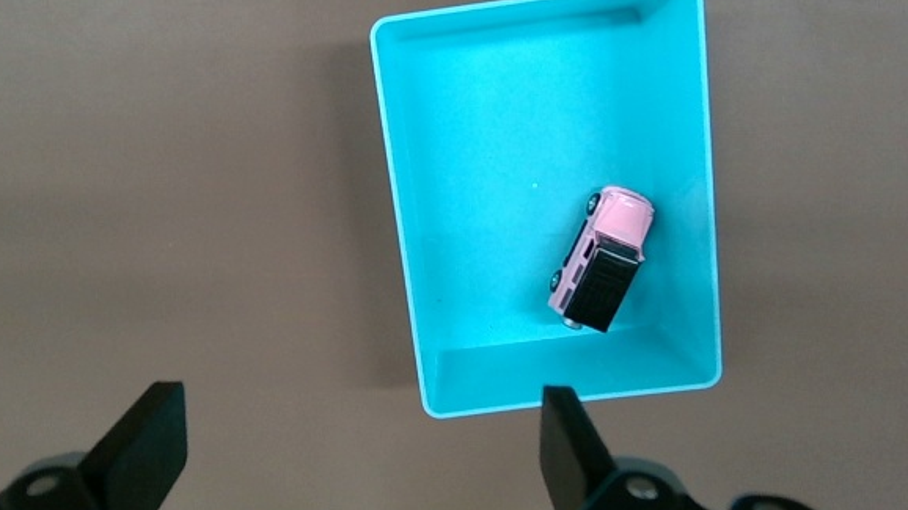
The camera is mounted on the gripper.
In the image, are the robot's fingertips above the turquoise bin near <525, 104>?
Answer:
No.
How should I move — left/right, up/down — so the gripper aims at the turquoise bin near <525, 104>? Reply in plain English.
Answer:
Slide 120 mm right and 81 mm up.
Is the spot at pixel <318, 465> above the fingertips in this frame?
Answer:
No.
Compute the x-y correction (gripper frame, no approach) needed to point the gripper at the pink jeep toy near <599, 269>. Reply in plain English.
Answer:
It's 176 mm right and 59 mm down in the gripper's frame.
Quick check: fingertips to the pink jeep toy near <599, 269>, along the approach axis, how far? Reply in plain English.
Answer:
Approx. 347 mm.
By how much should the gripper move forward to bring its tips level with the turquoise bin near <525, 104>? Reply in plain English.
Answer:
Still 398 mm.
